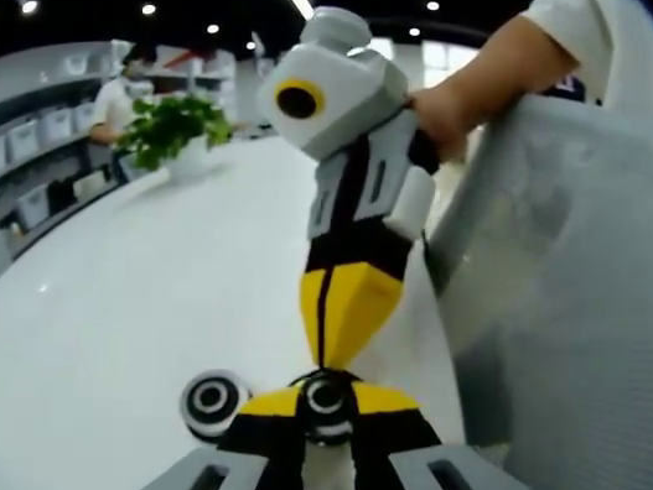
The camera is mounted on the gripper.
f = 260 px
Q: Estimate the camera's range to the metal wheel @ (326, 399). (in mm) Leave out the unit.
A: 114
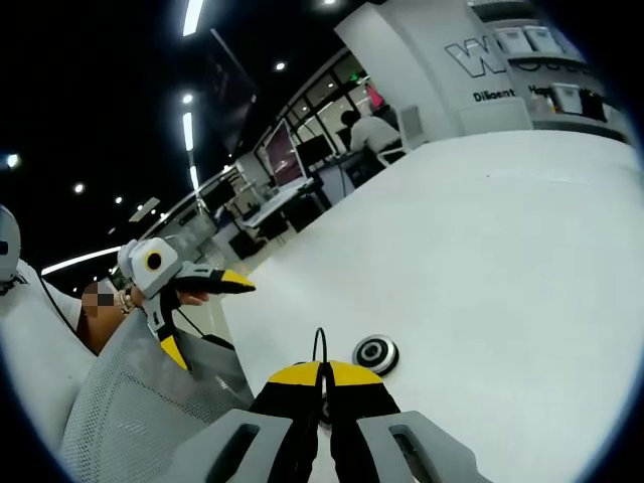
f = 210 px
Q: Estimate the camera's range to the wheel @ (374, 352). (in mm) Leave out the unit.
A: 177
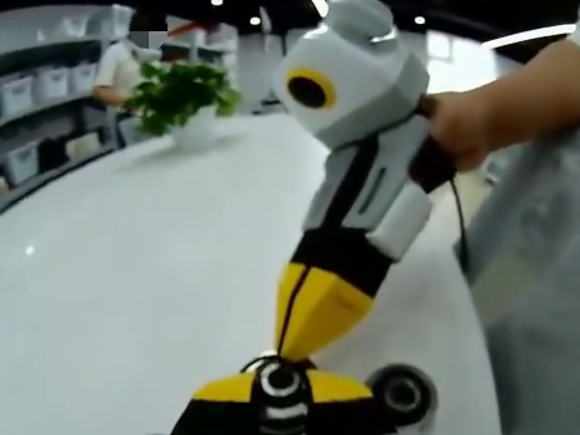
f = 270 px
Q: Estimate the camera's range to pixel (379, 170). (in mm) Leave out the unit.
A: 122
